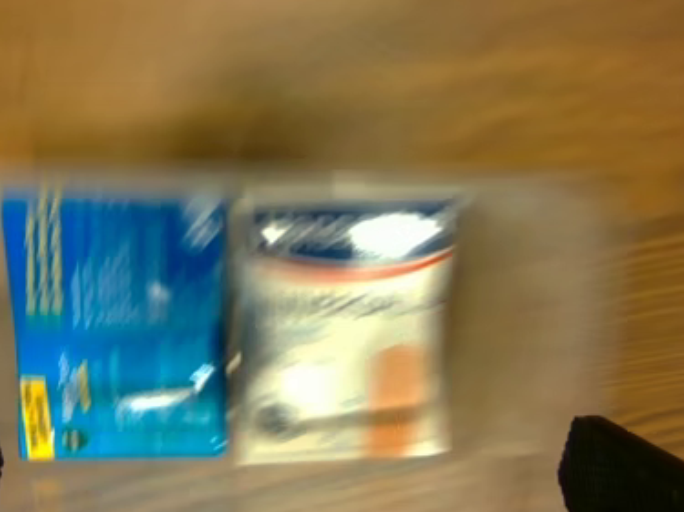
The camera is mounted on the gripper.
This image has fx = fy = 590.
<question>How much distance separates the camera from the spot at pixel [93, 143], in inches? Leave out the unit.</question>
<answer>9.2</answer>
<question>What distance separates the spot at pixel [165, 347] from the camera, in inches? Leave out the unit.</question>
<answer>8.7</answer>
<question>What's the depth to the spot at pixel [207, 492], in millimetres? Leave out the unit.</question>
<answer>281</answer>
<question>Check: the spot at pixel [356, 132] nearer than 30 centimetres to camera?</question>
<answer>Yes.</answer>
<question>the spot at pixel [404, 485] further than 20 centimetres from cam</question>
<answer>Yes.</answer>
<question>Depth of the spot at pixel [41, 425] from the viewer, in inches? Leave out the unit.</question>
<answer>8.8</answer>
